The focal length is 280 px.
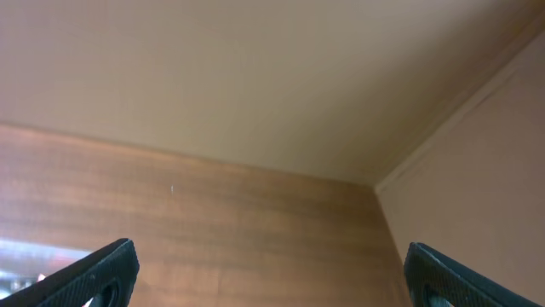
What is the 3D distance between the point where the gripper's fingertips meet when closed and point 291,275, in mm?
568

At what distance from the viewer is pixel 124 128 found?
2.146 feet

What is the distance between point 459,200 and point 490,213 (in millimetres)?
70

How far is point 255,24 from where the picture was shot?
1.643 ft

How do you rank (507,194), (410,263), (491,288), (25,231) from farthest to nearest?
1. (507,194)
2. (25,231)
3. (410,263)
4. (491,288)

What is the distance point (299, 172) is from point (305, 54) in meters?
0.373

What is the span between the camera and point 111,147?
67.5 centimetres

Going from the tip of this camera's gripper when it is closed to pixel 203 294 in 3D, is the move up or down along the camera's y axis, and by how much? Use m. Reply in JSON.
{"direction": "down", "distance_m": 0.237}

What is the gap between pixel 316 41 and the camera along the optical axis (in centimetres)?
53.2

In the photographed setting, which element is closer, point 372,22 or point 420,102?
point 372,22

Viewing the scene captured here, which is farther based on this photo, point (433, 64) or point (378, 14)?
point (433, 64)

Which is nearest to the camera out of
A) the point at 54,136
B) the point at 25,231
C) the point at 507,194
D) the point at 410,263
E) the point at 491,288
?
the point at 491,288

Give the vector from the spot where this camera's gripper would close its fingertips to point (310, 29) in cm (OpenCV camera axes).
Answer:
(7.6, -26.4, 41.9)

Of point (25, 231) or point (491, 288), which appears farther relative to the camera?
point (25, 231)

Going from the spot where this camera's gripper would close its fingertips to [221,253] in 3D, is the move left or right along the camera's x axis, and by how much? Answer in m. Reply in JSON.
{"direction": "left", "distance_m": 0.103}

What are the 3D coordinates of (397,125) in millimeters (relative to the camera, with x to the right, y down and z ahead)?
(328, -69, 710)

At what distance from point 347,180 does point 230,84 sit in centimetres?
48.8

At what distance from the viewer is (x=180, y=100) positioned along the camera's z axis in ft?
1.998

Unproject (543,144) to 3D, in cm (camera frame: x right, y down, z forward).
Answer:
(52.4, -1.5, 52.5)

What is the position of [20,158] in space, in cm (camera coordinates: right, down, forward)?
(-53.2, 1.2, 58.2)

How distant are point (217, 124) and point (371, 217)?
0.516 m

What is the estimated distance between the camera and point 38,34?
488 millimetres

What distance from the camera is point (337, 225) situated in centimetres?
74.8

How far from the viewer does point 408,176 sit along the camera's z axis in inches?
31.31

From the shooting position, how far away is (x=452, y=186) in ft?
2.198

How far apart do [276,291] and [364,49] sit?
52.6cm

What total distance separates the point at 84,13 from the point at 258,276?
0.591 m
